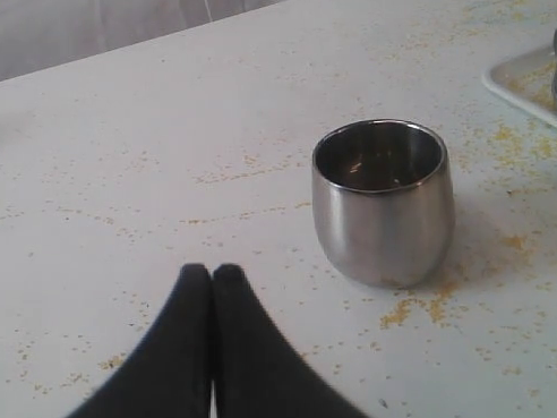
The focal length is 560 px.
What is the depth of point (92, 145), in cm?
52.2
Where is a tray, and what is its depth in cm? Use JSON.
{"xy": [520, 79], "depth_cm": 44.8}
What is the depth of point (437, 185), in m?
0.28
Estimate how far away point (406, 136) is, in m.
0.31
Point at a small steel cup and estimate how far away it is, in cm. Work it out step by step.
Pixel: (382, 180)
Edge pixels: (383, 120), (383, 286)
Size in the image = 286 - 120 = 166 px
Actual size ≈ 9.0 cm
Depth = focal length × actual size / size in the image = 560 × 9.0 / 166 = 30.4 cm
